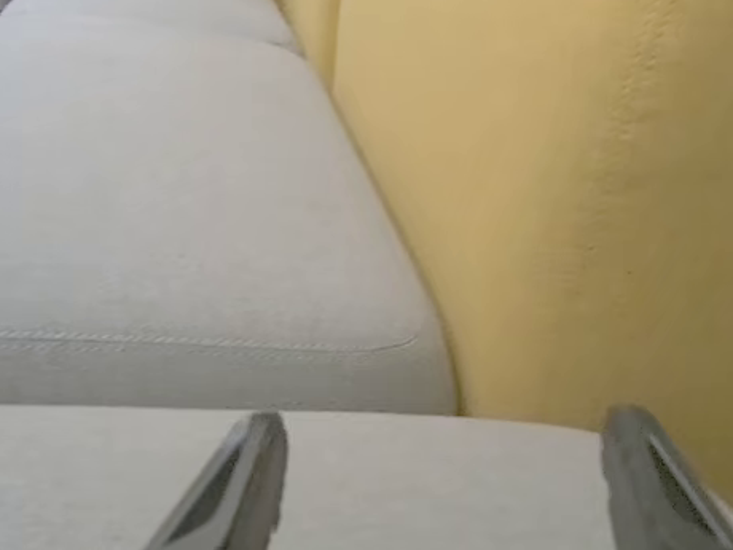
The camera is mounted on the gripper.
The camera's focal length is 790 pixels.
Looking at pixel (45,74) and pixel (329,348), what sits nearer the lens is pixel (329,348).
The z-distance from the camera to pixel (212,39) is 1366 mm.
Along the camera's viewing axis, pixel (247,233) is 623 mm out.
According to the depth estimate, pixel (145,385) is 504 mm from the camera.
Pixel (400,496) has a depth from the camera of 333 mm.
